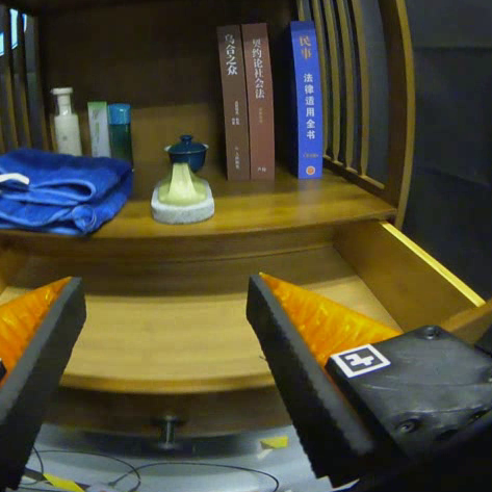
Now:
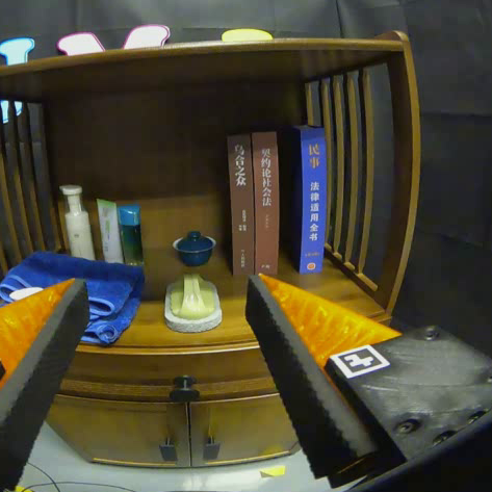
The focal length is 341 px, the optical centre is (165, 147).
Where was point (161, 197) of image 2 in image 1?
[154, 106]
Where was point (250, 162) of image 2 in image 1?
[240, 52]
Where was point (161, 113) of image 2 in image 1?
[154, 25]
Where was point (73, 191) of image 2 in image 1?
[63, 91]
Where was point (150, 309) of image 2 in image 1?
[137, 206]
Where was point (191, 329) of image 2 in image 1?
[180, 218]
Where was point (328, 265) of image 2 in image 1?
[328, 173]
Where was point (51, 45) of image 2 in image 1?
out of view
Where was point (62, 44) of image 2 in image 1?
out of view
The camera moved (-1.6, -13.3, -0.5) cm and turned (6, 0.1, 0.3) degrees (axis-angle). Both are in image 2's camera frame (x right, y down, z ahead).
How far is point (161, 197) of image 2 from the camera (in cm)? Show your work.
Same point in image 1: (154, 106)
Lens distortion: too large to triangulate
Depth ≈ 67.5 cm
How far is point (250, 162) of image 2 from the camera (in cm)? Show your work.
Same point in image 1: (240, 52)
Lens distortion: too large to triangulate
Depth ≈ 49.7 cm
